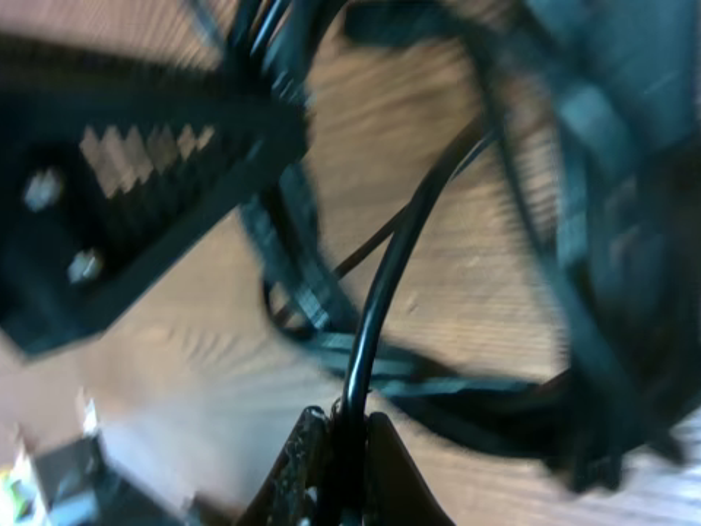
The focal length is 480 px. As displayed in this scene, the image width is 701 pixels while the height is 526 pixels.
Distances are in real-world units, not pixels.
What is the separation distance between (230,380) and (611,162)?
1.157 ft

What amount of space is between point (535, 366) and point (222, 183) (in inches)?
6.09

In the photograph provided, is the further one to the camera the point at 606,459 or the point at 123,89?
the point at 606,459

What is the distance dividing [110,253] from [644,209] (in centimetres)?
16.2

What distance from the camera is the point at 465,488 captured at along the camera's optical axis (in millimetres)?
250

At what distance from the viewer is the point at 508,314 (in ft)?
0.68

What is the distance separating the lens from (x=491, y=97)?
18.6 cm

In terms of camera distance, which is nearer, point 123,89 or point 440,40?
point 123,89

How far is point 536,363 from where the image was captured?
203 mm

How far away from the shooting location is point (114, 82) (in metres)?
0.10

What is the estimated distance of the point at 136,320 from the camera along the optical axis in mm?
555

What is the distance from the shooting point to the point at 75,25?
0.48 m

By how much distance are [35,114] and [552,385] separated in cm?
19.2

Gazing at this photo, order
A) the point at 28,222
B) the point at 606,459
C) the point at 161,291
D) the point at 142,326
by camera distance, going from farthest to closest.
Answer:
1. the point at 142,326
2. the point at 161,291
3. the point at 606,459
4. the point at 28,222

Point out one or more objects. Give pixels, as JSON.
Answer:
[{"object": "cables", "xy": [386, 278]}]

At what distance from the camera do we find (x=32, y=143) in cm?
9.0

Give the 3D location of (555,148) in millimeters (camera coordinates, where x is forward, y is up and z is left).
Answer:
(174, 43, -77)

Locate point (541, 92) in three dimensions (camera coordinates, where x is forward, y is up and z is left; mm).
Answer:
(172, 63, -70)
